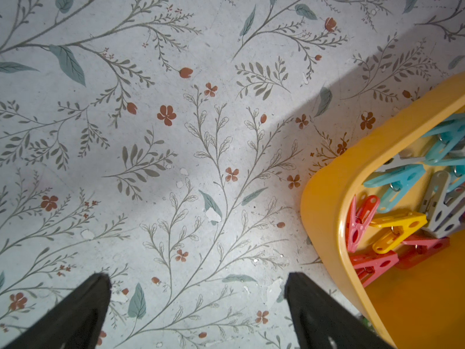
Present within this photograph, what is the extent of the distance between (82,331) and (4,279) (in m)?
0.164

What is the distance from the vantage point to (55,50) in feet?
0.474

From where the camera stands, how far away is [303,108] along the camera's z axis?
0.644 ft

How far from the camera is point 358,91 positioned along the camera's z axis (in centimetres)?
20.6

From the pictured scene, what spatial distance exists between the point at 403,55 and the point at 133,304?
34.1 centimetres

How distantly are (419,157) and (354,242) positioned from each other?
0.328 ft

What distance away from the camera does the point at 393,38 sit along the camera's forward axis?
0.207m

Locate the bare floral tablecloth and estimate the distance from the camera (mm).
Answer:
[148,151], 168 mm

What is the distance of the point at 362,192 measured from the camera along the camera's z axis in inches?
8.35

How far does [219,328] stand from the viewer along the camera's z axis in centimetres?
19.5

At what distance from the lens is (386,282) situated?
0.734 ft

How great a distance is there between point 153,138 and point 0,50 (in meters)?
0.139

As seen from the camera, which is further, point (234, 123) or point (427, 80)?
point (427, 80)

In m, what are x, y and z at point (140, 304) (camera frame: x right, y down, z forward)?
(-0.088, 0.115, 0.176)

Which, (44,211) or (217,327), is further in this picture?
(217,327)

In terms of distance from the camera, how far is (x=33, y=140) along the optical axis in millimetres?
145

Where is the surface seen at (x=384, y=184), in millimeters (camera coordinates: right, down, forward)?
(140, 8, 204)
